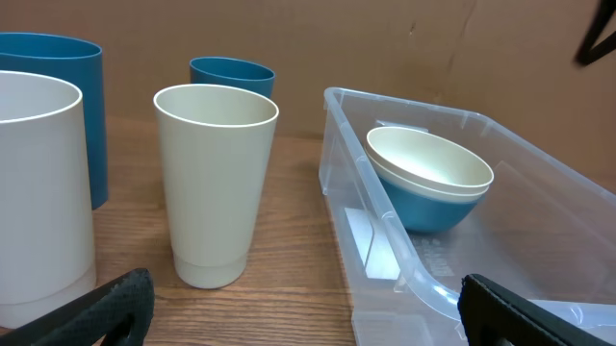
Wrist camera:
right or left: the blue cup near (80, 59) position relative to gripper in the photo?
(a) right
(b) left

b

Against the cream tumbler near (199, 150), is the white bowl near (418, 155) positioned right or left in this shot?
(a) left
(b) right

b

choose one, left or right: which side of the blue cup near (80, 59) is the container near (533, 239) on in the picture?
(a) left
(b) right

b

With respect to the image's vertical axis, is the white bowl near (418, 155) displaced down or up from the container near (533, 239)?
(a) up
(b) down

a

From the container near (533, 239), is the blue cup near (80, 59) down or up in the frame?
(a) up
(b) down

a

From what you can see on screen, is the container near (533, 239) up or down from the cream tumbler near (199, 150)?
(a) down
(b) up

a

